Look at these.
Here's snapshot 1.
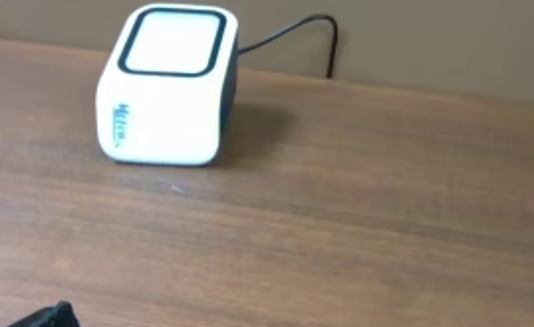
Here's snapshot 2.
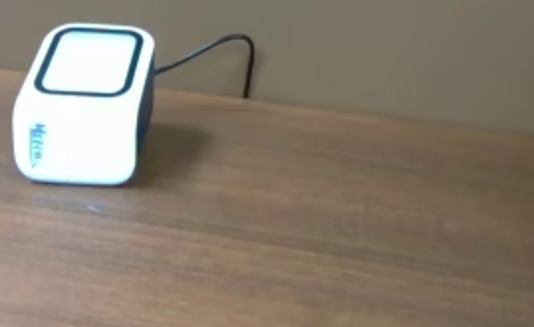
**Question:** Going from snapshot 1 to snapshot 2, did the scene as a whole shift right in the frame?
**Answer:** no

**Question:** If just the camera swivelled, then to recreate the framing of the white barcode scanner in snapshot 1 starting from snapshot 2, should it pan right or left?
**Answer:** left

